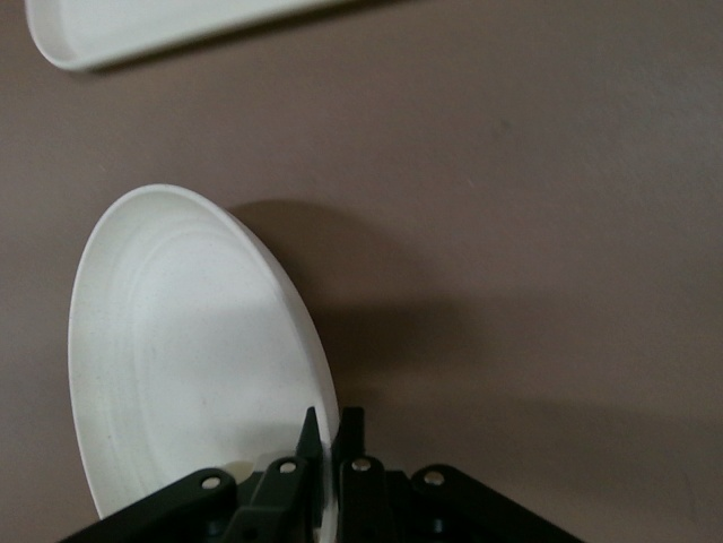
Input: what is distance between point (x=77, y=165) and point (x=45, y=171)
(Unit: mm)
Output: 30 mm
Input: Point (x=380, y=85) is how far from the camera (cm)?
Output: 19.1 cm
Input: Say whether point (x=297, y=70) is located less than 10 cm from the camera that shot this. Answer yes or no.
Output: No
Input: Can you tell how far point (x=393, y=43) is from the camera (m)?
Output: 0.188 m
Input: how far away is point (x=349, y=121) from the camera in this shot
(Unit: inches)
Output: 7.8 in
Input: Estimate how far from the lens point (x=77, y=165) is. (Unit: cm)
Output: 26.4 cm
